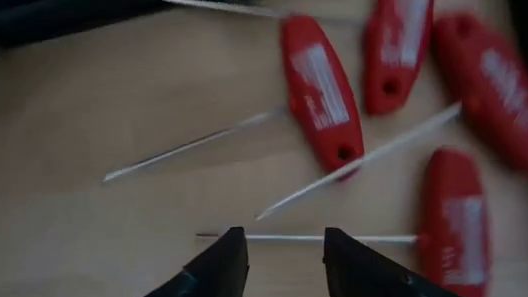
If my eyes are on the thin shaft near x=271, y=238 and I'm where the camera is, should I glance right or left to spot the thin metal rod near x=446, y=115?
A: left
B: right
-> B
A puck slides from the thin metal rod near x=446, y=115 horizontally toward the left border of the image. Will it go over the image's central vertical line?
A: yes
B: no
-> A
